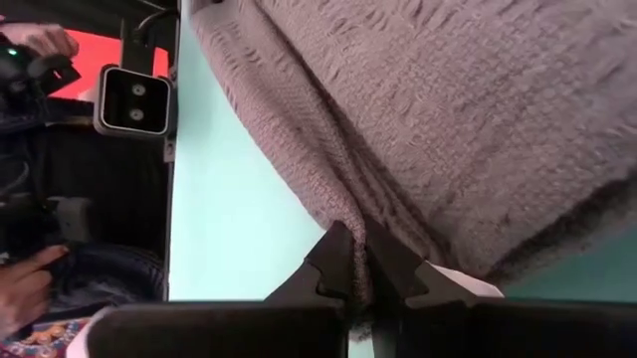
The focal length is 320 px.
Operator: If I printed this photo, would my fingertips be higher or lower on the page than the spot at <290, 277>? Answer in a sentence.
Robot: In the photo, the fingertips appear higher than the spot at <290, 277>.
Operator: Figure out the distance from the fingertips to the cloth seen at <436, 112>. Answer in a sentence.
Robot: The straight-line distance between the gripper tips and the cloth seen at <436, 112> is 5.0 cm.
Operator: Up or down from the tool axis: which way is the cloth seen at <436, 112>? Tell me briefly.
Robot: Shift up.
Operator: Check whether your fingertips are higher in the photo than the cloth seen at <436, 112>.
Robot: No.
